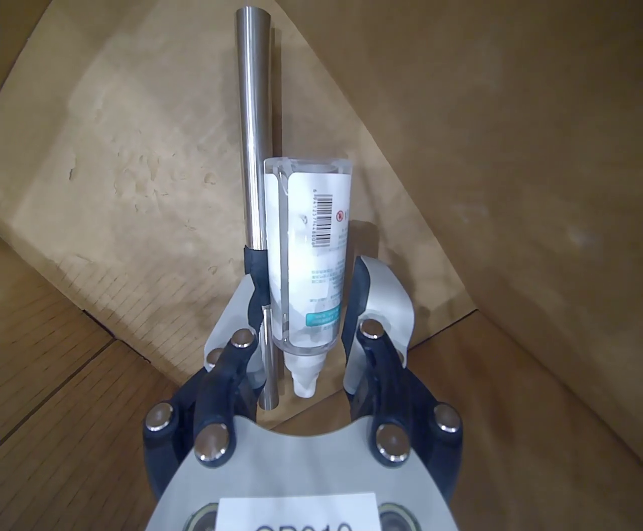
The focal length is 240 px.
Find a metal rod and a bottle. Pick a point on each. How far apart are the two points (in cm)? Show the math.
Metal rod: pixel (253, 39), depth ~ 9.8 cm
Bottle: pixel (307, 194), depth ~ 9.9 cm
Difference in the image plane ~ 7.3 cm
Depth difference = 9.9 - 9.8 = 0.1 cm
Distance = sqrt(difference in the image plane**2 + depth difference**2) = sqrt(7.3**2 + 0.1**2) = 7.3 cm
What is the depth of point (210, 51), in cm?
11.0
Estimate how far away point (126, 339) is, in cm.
18.0
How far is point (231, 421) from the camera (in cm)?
6.4
